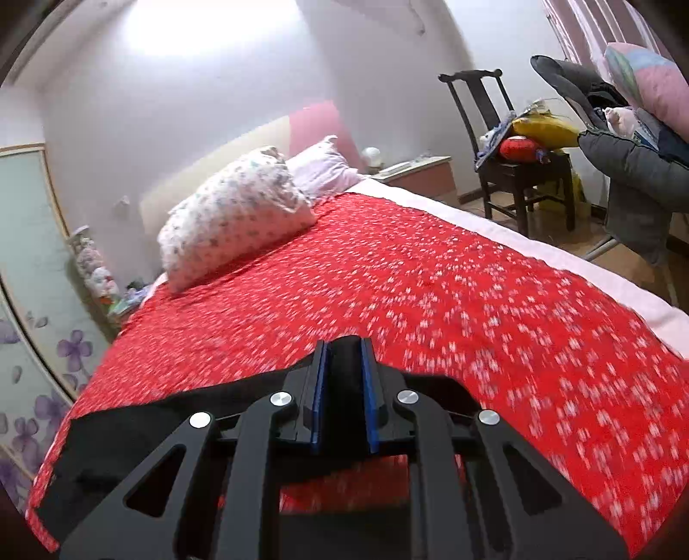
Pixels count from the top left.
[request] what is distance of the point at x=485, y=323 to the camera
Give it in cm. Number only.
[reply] 27.9
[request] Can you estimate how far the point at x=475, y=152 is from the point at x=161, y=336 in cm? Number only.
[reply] 169.4
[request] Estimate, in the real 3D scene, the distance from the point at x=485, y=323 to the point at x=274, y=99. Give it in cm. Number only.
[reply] 172.4
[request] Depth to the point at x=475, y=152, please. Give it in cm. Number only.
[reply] 125.0
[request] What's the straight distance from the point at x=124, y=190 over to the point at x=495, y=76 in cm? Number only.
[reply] 258.7
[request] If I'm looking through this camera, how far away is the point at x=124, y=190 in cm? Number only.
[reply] 134.7
